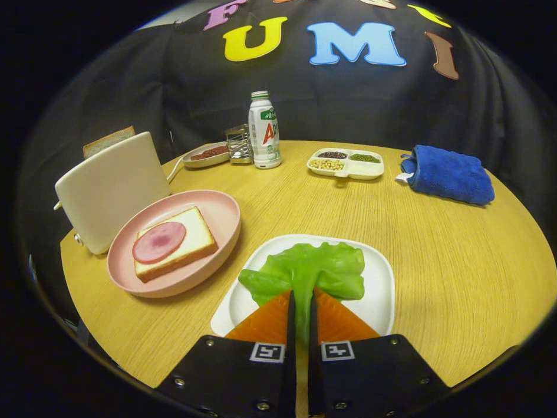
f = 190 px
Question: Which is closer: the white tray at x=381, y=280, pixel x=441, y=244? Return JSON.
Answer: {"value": "white tray at x=381, y=280"}

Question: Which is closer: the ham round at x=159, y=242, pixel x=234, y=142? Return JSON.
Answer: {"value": "ham round at x=159, y=242"}

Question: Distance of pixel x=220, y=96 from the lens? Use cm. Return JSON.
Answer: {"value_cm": 72.1}

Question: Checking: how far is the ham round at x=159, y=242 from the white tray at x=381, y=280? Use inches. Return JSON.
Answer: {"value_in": 10.2}

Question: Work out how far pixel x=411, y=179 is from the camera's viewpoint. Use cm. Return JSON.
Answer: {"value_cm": 29.5}

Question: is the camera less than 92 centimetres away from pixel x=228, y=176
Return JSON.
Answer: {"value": true}

